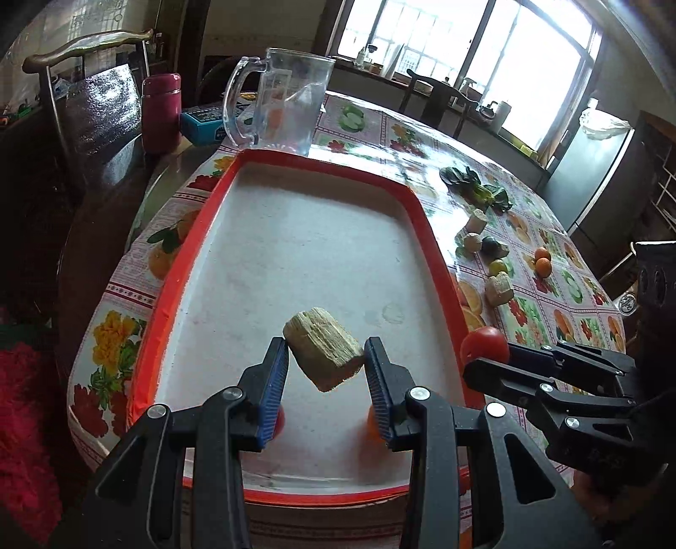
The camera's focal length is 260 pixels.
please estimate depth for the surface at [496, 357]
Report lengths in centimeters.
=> 11.7
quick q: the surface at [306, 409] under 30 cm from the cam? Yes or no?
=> Yes.
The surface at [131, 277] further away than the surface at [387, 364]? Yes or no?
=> Yes.
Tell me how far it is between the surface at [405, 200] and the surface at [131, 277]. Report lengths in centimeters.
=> 29.4
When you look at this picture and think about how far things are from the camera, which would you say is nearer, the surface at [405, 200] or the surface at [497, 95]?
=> surface at [405, 200]
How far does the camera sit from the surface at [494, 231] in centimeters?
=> 37.0
